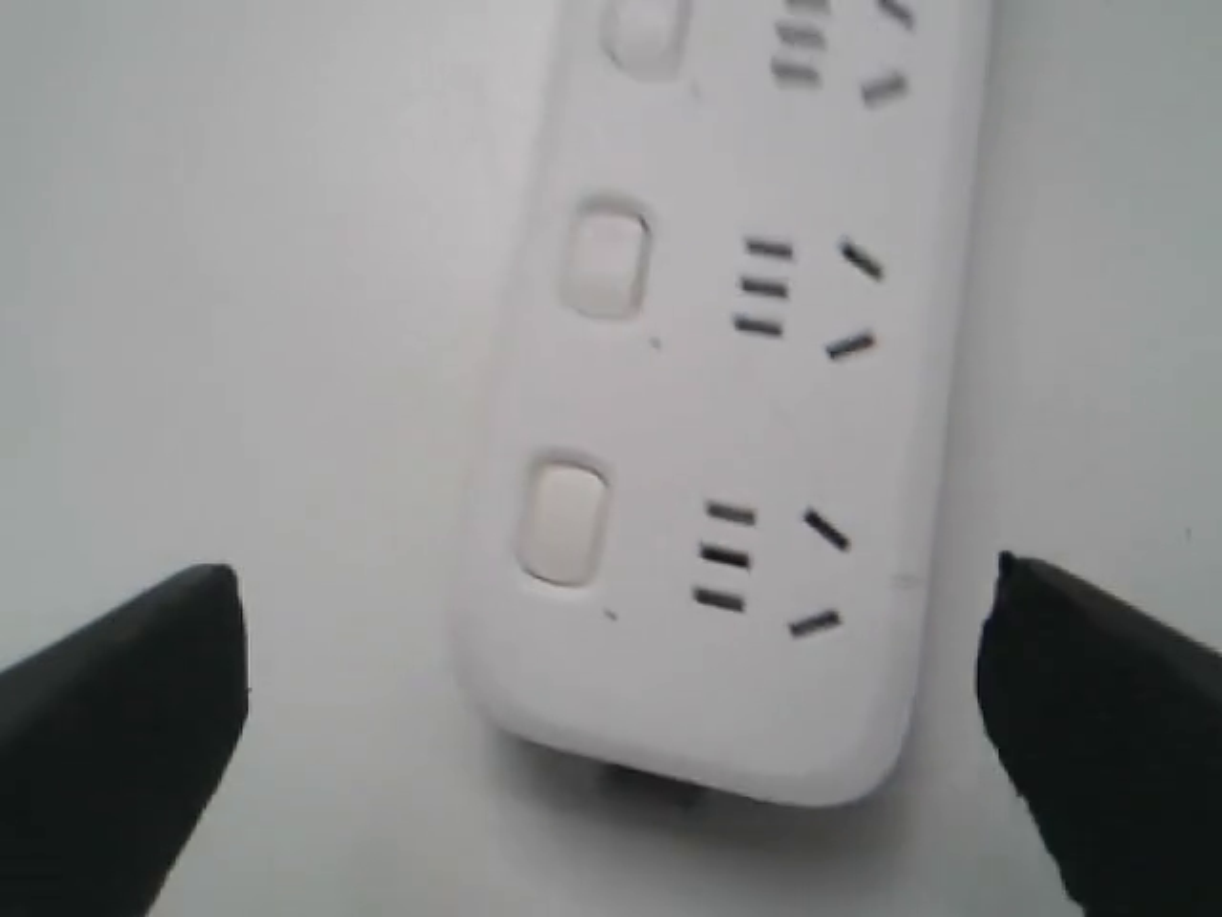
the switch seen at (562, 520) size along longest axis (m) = 0.02
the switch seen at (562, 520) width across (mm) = 13
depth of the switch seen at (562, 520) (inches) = 6
